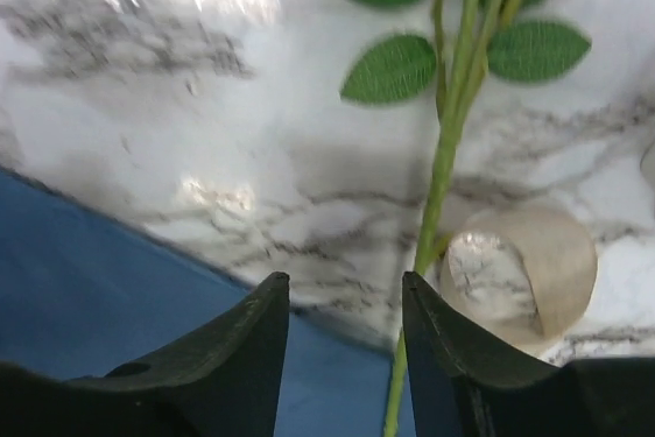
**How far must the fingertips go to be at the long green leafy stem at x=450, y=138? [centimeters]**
About 5.8 centimeters from the long green leafy stem at x=450, y=138.

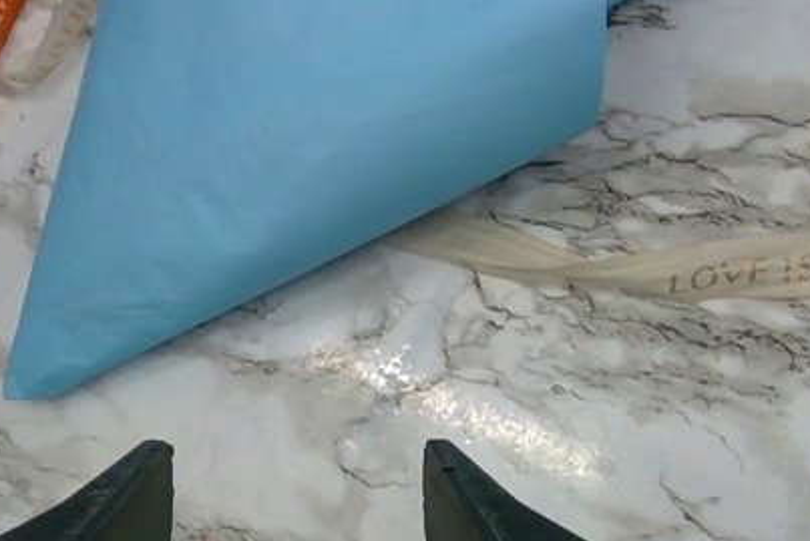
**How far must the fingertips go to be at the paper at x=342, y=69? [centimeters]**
About 19.8 centimeters from the paper at x=342, y=69.

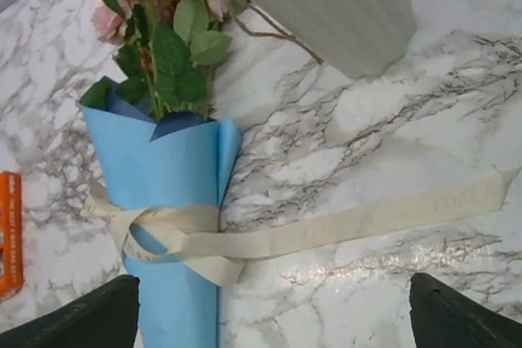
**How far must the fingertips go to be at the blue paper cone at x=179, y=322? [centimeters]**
About 30.5 centimeters from the blue paper cone at x=179, y=322.

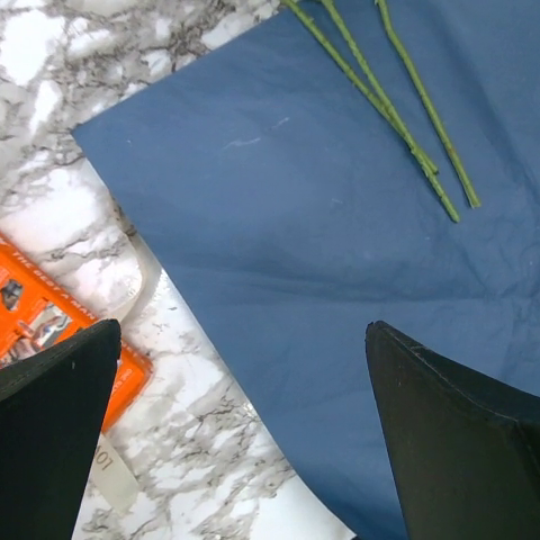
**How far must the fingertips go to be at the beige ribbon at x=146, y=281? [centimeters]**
About 20.3 centimeters from the beige ribbon at x=146, y=281.

